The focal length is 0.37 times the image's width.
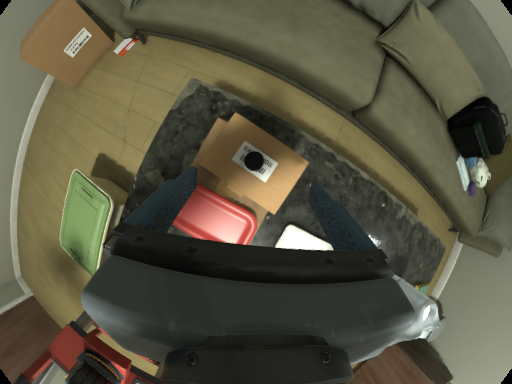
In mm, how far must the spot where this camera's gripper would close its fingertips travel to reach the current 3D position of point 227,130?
152

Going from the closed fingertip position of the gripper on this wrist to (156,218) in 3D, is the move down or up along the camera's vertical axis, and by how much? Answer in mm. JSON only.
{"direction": "down", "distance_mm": 26}

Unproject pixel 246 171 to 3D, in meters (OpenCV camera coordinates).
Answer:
(-0.016, -0.035, 0.319)

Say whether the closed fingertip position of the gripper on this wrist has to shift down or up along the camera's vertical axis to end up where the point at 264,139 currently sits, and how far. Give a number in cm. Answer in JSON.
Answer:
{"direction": "up", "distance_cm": 8.3}

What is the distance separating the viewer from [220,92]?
0.468m

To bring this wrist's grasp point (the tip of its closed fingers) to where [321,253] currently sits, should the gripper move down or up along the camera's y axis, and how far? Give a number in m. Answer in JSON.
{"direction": "down", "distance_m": 0.037}

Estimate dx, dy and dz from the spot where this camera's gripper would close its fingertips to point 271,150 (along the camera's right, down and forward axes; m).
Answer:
(0.029, -0.063, 0.111)

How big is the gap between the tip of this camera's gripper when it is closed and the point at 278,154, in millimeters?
132

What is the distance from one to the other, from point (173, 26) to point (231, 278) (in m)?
0.994

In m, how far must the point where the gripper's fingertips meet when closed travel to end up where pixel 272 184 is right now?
0.118

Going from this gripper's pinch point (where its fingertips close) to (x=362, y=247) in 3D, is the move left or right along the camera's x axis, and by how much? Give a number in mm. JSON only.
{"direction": "right", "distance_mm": 70}

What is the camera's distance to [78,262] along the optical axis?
0.598 meters

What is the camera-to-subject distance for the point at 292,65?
0.585 metres

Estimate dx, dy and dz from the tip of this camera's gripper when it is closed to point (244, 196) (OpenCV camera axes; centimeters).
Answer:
(-2.1, 1.8, 15.6)

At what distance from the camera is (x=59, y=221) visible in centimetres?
83.1

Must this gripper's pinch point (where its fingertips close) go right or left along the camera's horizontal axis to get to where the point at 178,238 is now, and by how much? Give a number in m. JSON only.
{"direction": "left", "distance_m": 0.031}

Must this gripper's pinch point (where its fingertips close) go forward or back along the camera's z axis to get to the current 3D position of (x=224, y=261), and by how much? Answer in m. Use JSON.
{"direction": "back", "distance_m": 0.141}

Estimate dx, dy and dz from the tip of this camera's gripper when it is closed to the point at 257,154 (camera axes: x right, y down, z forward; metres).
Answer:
(0.004, -0.052, 0.092)

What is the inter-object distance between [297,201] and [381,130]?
0.547 m

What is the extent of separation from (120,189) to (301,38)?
1103mm
